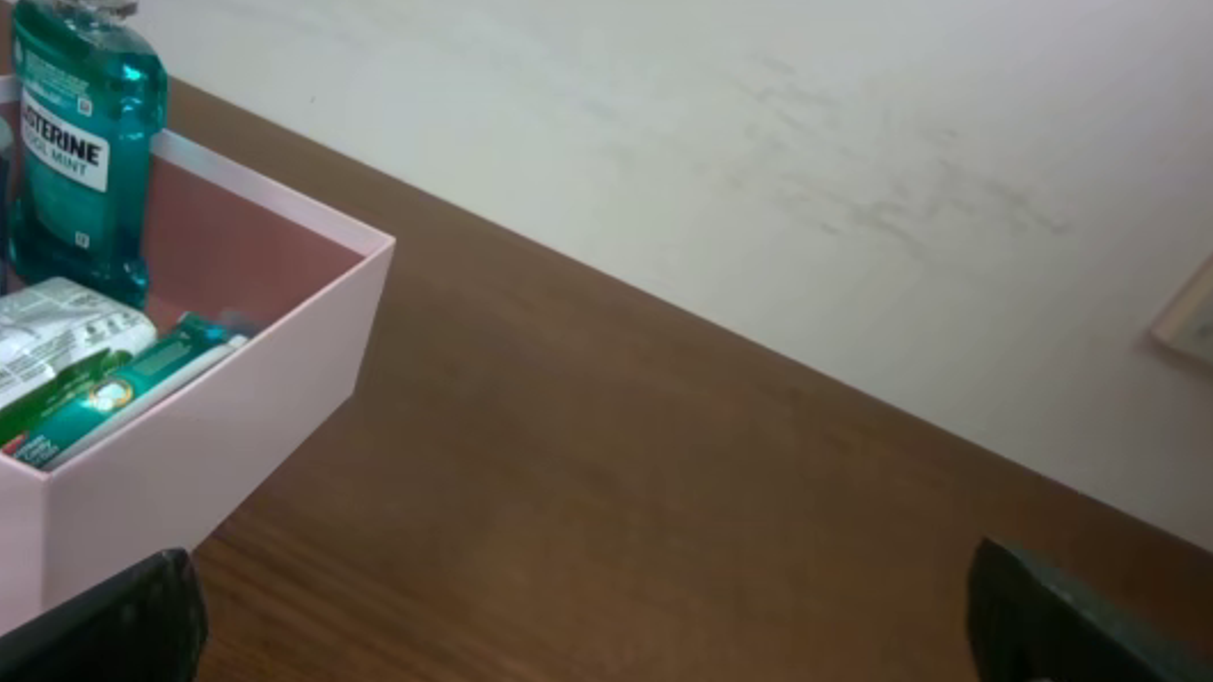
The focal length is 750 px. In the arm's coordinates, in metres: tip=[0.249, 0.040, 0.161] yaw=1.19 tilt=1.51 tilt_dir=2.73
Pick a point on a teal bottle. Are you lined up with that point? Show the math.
Teal bottle: pixel (90, 69)
Spot straight below the gripper: below the image
Offset right in the image: about -0.185 m
Offset up in the image: about 0.238 m
Image right, in the arm's axes = (cos(yaw), sin(yaw)) = (cos(1.19), sin(1.19)) = (0.372, 0.928)
Image up, in the arm's axes = (-sin(yaw), cos(yaw)) = (-0.928, 0.372)
Move = offset right * image right + offset up * image up = -0.185 * (0.372, 0.928) + 0.238 * (-0.928, 0.372) = (-0.290, -0.083) m
Target = tip + move = (0.249, 0.040) + (-0.290, -0.083) = (-0.041, -0.043) m
Length of the move = sqrt((-0.290)^2 + (-0.083)^2) = 0.302 m
Lined up (within 0.02 m)? 0.302 >= 0.02, so no
